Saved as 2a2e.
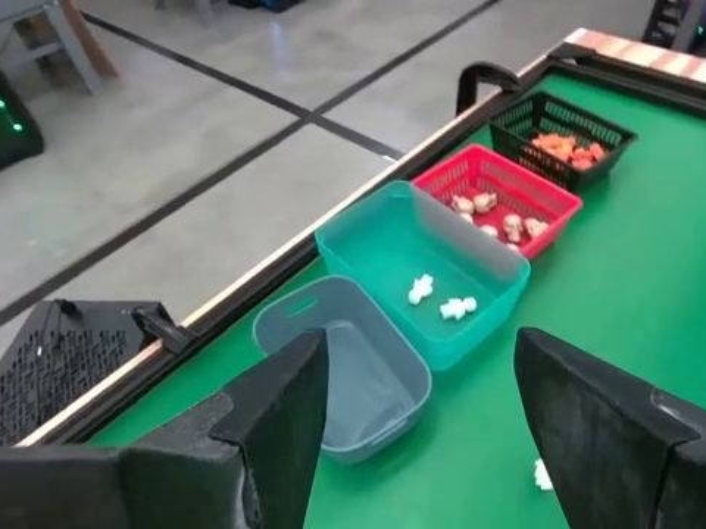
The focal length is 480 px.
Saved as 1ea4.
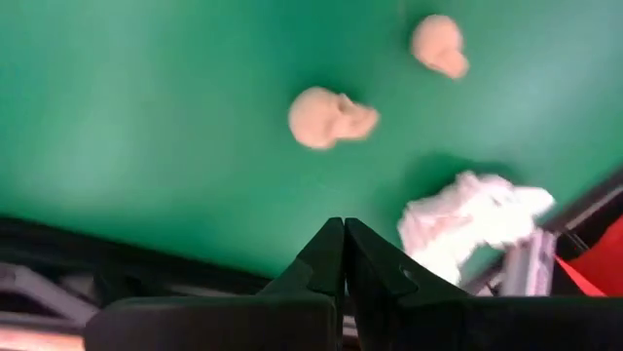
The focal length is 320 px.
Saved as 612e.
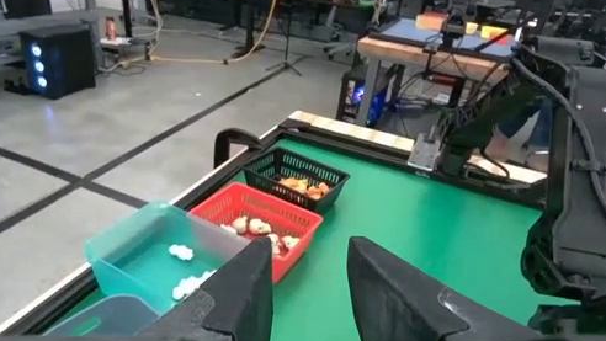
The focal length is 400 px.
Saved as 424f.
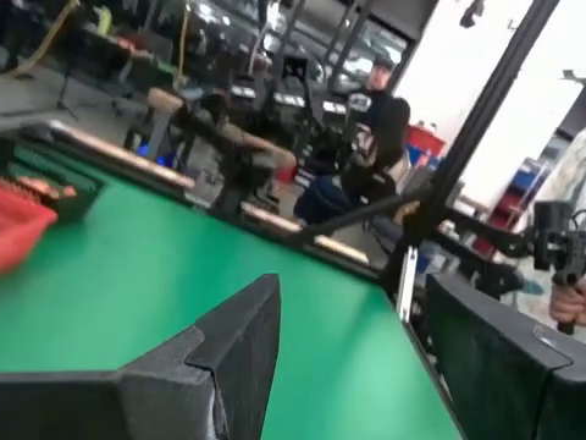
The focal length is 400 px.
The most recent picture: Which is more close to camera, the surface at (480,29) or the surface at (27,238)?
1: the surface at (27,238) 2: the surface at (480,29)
1
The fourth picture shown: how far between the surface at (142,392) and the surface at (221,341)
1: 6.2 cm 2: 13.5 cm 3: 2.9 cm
3
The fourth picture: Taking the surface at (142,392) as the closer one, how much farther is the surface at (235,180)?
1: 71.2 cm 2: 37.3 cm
1
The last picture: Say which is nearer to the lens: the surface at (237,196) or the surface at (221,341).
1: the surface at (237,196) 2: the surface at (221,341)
2
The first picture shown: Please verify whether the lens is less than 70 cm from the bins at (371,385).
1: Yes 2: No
1
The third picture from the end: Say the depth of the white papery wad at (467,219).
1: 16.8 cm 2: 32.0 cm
1
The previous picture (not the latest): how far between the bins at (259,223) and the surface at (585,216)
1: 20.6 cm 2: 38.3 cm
2
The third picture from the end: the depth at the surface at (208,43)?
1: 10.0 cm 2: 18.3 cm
1
